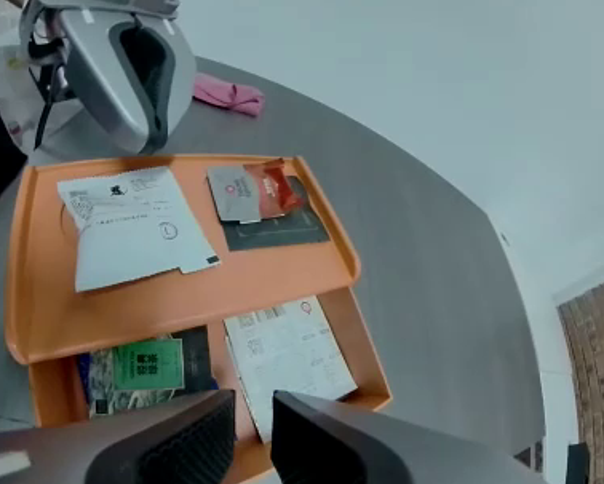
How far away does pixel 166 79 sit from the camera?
12.4 cm

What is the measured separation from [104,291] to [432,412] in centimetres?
37.3

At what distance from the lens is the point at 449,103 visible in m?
0.597

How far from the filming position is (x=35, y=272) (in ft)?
0.284

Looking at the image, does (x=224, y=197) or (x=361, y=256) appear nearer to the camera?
(x=224, y=197)

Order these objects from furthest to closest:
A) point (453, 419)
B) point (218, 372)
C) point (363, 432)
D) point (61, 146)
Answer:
1. point (453, 419)
2. point (61, 146)
3. point (218, 372)
4. point (363, 432)

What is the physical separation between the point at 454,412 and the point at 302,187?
1.194 feet

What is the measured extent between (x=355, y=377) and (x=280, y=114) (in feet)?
1.593

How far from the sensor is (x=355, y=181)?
0.453 metres

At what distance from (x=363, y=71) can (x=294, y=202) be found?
0.565 m

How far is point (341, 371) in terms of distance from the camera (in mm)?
204

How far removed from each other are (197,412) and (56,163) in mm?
327

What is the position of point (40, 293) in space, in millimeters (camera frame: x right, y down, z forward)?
(-142, 23, 83)

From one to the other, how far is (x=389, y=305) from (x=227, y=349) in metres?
0.226

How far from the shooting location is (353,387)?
0.197m

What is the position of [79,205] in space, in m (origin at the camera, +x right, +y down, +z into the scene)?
(-0.137, -0.029, 0.114)

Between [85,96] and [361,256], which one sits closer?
[85,96]

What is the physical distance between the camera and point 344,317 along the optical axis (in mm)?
211

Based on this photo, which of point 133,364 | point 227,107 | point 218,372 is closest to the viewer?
point 133,364

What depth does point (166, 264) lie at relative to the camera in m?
0.124

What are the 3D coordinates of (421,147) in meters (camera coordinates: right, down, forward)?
(0.364, -0.290, 0.709)

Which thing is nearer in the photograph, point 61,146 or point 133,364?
point 133,364

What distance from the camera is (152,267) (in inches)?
4.58
